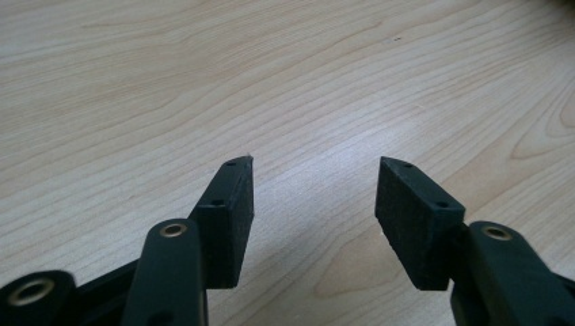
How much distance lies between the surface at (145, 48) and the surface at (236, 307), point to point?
0.175 meters
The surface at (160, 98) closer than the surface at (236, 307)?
no
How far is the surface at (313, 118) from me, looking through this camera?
0.169 meters
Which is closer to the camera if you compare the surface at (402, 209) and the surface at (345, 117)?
the surface at (402, 209)
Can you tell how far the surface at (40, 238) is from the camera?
0.129 meters
